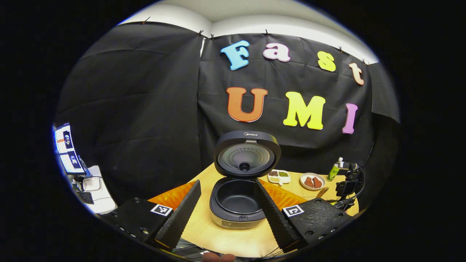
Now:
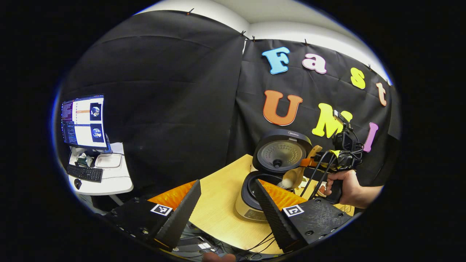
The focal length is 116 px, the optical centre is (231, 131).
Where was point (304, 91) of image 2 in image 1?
[268, 82]
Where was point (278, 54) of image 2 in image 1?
[237, 48]
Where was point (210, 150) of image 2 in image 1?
[182, 159]
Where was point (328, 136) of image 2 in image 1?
[302, 124]
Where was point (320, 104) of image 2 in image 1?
[287, 93]
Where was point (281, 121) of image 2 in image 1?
[248, 117]
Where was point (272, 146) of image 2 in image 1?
[232, 151]
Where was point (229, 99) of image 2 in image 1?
[191, 104]
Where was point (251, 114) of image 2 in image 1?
[215, 115]
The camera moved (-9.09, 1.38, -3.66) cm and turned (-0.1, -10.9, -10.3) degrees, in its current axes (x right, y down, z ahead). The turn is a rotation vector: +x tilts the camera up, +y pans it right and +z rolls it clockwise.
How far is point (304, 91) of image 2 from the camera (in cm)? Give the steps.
Match in image 1: (268, 82)
Lens distortion: too large to triangulate
Estimated depth ≈ 76.5 cm
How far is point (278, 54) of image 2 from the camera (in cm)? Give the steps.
Match in image 1: (237, 48)
Lens distortion: too large to triangulate
Estimated depth ≈ 80.6 cm
